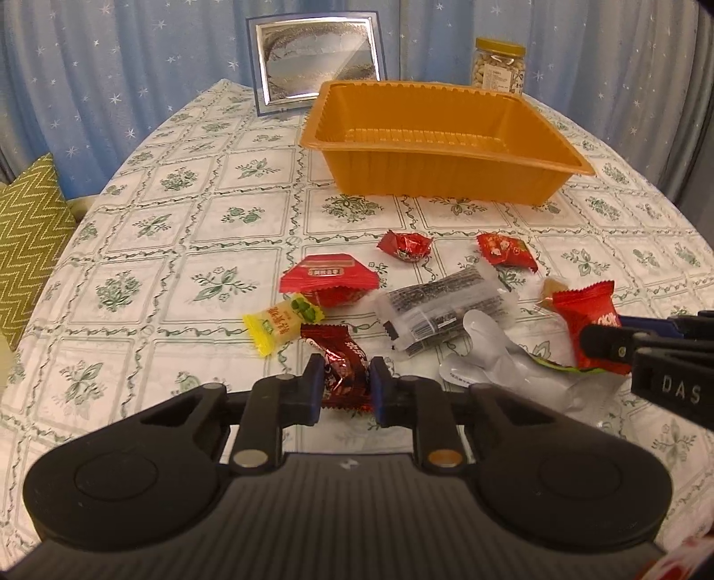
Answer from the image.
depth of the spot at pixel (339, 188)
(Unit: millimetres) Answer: About 299 millimetres.
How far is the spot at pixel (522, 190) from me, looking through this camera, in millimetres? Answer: About 278 millimetres.
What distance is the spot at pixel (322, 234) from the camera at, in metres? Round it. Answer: About 0.27 metres.
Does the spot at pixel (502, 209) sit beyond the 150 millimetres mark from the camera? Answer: Yes.
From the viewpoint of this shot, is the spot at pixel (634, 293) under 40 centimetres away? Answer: Yes.
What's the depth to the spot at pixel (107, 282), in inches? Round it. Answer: About 9 inches.
